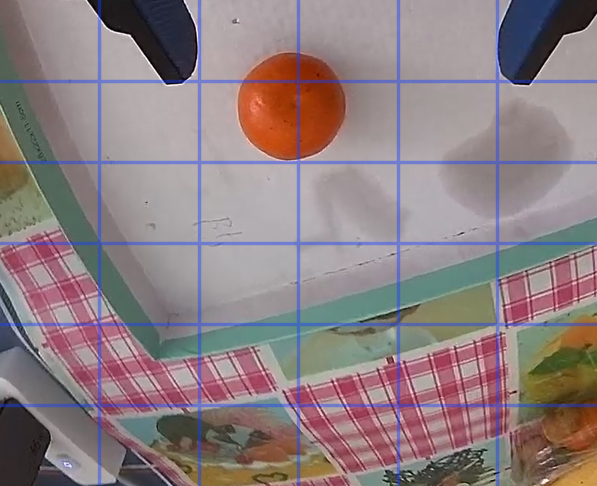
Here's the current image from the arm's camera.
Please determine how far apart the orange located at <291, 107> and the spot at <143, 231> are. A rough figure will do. 10 centimeters
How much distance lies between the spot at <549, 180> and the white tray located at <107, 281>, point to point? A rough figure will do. 19 centimeters
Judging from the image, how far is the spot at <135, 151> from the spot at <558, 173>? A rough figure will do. 18 centimeters
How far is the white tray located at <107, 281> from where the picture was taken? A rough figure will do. 18 centimeters
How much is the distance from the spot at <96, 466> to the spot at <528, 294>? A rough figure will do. 29 centimeters
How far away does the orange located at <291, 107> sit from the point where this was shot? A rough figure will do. 14 centimeters
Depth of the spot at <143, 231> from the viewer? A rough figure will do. 20 centimeters
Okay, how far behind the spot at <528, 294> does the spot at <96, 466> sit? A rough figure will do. 7 centimeters
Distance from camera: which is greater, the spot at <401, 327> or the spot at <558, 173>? the spot at <401, 327>
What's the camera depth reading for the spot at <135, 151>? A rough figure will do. 18 centimeters
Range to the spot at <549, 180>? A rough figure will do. 18 centimeters
